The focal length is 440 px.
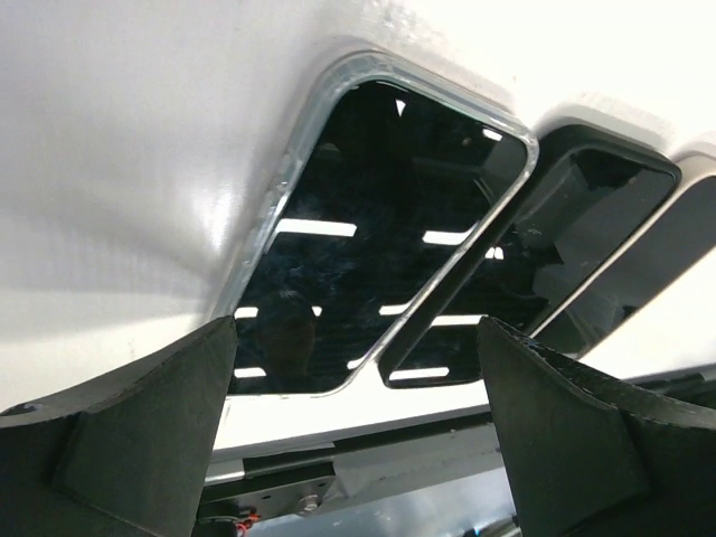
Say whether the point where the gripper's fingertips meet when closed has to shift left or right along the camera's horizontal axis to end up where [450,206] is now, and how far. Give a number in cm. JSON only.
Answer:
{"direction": "right", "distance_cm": 3.1}

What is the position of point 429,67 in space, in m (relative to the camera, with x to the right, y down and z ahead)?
(0.018, -0.055, 0.116)

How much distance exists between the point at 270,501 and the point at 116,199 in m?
0.277

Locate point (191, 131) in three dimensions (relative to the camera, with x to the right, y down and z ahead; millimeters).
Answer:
(-42, -36, 109)

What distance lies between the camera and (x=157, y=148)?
0.109 metres

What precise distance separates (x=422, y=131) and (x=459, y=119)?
0.035 feet

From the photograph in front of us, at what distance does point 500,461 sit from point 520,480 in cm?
39.5

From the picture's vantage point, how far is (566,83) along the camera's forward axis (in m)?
0.134

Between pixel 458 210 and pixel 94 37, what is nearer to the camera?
pixel 94 37

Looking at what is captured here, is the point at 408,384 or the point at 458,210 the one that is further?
the point at 408,384

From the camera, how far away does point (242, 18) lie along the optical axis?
9.4cm

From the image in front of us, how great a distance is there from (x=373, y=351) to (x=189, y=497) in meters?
0.103

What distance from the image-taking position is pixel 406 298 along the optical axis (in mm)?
176

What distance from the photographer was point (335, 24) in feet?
0.330

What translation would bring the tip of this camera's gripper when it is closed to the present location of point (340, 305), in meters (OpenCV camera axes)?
(-0.006, -0.006, 0.017)

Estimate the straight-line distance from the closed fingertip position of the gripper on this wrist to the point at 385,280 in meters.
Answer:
0.023

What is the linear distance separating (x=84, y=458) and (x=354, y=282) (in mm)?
103

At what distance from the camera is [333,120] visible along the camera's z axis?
110 millimetres

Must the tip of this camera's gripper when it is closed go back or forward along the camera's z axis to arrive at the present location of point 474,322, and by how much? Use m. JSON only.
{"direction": "forward", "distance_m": 0.057}

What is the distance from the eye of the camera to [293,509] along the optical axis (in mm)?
351

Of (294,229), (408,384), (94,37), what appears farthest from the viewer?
(408,384)

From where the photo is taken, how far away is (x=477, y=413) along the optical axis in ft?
1.129

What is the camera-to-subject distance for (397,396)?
26.8 cm

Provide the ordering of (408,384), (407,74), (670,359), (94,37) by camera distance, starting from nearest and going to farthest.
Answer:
(94,37) < (407,74) < (408,384) < (670,359)

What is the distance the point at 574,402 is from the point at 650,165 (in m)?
0.121

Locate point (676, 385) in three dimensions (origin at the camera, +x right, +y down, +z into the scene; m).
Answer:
(0.350, 0.122, 0.481)
